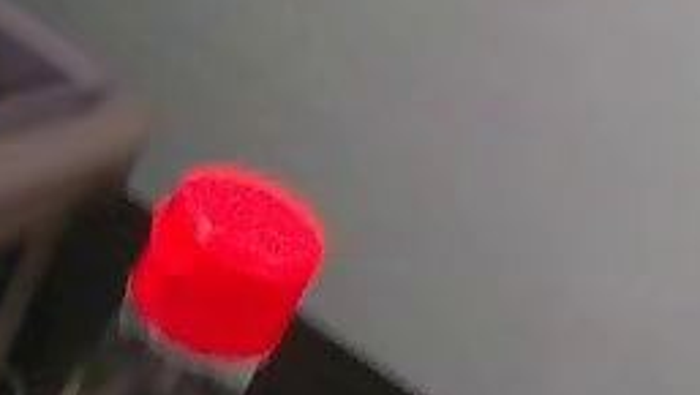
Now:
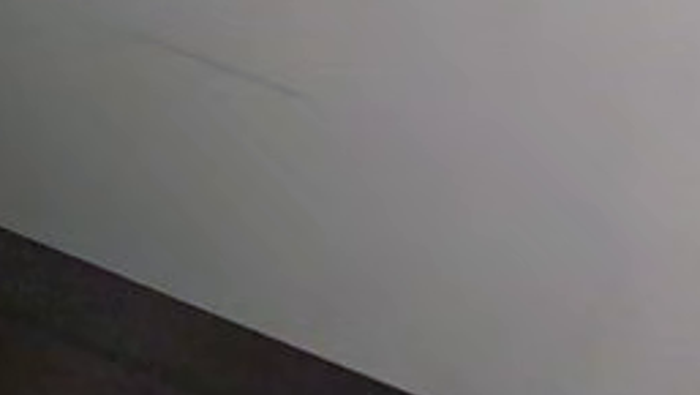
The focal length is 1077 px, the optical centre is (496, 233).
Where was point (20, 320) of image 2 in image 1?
[104, 241]
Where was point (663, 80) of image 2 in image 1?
[623, 181]
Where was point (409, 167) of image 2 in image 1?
[392, 203]
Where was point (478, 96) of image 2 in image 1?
[466, 158]
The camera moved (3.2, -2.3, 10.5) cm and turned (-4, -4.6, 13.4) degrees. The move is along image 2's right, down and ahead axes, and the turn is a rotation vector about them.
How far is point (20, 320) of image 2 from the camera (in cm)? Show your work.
Match in image 1: (104, 241)
Lens distortion: small
Corrected for the turn = (104, 241) rotated by (4, 4.6, -13.4) degrees = (202, 246)
Parallax in x = 202 − 20 = 182 px
Pixels from centre = 202 − 496 = -294 px
Depth = (focal length × move right − pixels from centre × move ahead) ÷ parallax = (1077 × 3.2 − (-294) × 10.5) ÷ 182 = (3446.4 − (-3087)) ÷ 182 = 6533.4 ÷ 182 = 35.9 cm
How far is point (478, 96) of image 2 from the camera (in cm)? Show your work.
Match in image 1: (466, 158)
Lens distortion: small
Corrected for the turn = (466, 158) rotated by (4, 4.6, -13.4) degrees = (526, 82)
Parallax in x = 526 − 478 = 48 px
Pixels from centre = 526 − 496 = 30 px
Depth = (focal length × move right − pixels from centre × move ahead) ÷ parallax = (1077 × 3.2 − 30 × 10.5) ÷ 48 = (3446.4 − 315) ÷ 48 = 3131.4 ÷ 48 = 65.2 cm
